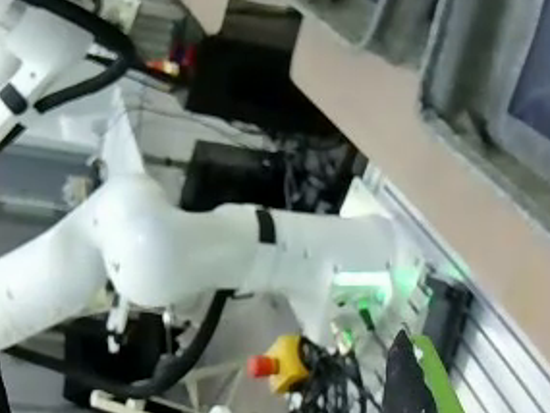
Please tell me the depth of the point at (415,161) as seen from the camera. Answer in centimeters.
The range from the camera to the point at (415,161) is 70.2 centimeters.
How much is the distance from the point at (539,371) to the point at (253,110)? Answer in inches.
The actual distance between the point at (539,371) and the point at (253,110) is close to 58.7 inches.
